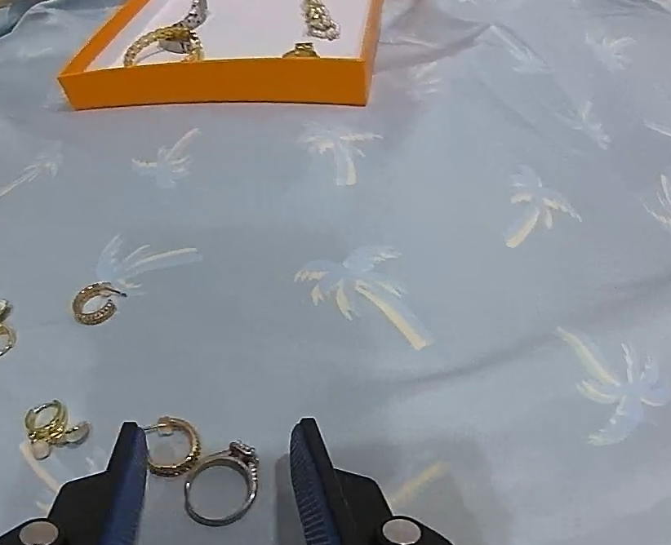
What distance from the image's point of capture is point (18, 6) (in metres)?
0.49

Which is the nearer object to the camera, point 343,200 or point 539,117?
point 343,200

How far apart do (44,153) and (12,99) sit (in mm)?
127

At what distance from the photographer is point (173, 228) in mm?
207

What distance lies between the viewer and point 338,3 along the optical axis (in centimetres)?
37.0

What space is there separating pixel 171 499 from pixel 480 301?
0.12 metres

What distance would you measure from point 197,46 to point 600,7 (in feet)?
1.10

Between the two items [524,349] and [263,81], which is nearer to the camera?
[524,349]

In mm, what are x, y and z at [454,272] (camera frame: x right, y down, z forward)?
(44, 0, 185)

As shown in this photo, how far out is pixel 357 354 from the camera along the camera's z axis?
159mm

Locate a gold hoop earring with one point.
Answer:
[175,446]

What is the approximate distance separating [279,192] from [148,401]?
0.11m

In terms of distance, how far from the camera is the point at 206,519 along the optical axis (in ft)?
0.39

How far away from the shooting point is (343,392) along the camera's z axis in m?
0.15

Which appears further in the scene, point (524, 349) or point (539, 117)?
point (539, 117)

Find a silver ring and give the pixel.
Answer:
(223, 485)

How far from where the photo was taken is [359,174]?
231 millimetres

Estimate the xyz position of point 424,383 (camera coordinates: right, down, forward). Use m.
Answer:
(0.028, 0.033, 0.151)

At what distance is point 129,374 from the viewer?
15.3 centimetres
